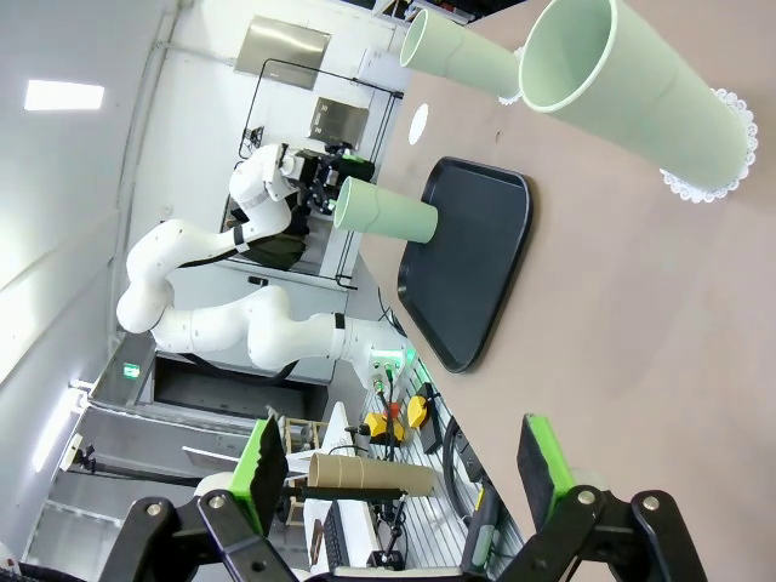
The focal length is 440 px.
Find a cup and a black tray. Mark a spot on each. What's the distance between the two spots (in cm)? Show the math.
Cup: at (599, 72), depth ≈ 17.4 cm
Black tray: at (456, 275), depth ≈ 62.1 cm
Gap in the image plane ≈ 7.0 cm
Depth gap = 62.1 - 17.4 = 44.7 cm
Distance = √(gap in the image plane² + depth gap²) = √(7.0² + 44.7²) = 45.2 cm
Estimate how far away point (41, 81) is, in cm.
159.9
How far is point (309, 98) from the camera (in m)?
3.884
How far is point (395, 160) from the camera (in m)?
1.023
